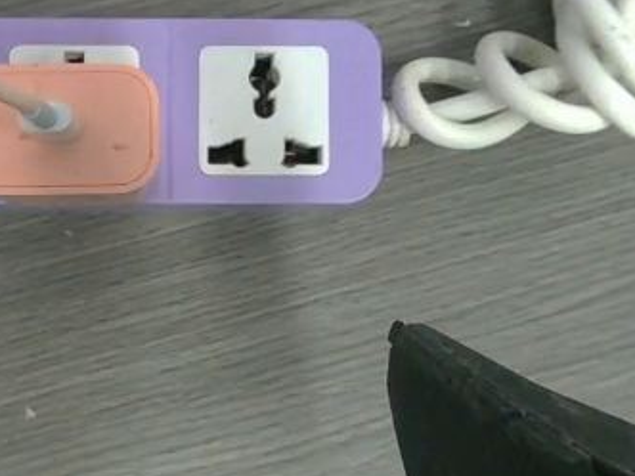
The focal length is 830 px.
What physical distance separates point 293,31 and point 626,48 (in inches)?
3.19

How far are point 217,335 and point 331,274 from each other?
1.50 inches

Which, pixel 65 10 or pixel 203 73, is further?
pixel 65 10

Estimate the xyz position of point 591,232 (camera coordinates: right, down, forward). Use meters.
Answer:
(0.079, -0.002, 0.263)

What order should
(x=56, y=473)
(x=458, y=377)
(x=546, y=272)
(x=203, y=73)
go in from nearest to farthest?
(x=458, y=377), (x=203, y=73), (x=56, y=473), (x=546, y=272)

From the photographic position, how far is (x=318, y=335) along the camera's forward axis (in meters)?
0.246

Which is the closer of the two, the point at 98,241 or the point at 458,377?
the point at 458,377

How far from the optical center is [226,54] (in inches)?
8.31

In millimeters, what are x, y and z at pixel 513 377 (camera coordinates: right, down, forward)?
(25, 18, 115)

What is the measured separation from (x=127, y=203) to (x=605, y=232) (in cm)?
14.3

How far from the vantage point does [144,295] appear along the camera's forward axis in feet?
0.776

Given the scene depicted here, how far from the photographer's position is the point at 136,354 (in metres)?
0.236

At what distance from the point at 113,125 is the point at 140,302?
3.34 inches

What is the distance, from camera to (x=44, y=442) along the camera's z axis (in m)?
0.230

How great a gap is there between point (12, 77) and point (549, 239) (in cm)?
16.6

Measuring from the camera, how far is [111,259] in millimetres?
235

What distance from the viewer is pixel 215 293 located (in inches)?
9.46

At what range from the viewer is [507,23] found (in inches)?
10.18

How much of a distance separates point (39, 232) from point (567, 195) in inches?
6.13

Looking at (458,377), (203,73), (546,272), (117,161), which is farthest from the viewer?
(546,272)

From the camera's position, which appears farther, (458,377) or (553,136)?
(553,136)

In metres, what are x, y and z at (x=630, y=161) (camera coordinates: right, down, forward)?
(0.090, -0.023, 0.265)

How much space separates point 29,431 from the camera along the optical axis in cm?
22.9
